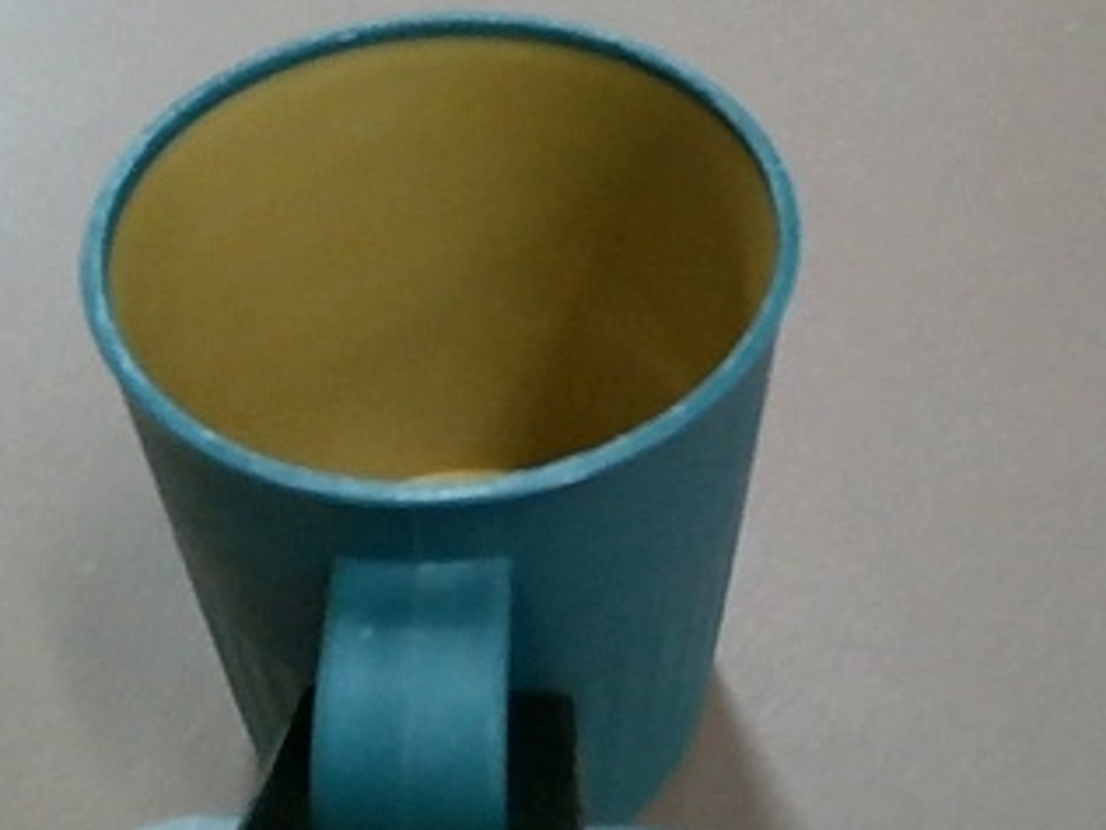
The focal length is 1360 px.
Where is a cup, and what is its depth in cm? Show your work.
Pixel: (442, 278)
Opposite edges: (354, 31), (648, 796)
Apparent size = √((648 - 354)² + (796 - 31)²) = 820 px
Actual size ≈ 11.1 cm
Depth = focal length × actual size / apparent size = 1360 × 11.1 / 820 = 18.4 cm
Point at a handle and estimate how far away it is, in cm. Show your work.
Pixel: (411, 695)
Opposite edges: (312, 801), (504, 804)
Apparent size = √((504 - 312)² + (804 - 801)²) = 192 px
Actual size ≈ 1.7 cm
Depth = focal length × actual size / apparent size = 1360 × 1.7 / 192 = 12.0 cm
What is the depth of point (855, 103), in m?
0.338
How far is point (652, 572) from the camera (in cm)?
14.3
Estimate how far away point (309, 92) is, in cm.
17.3
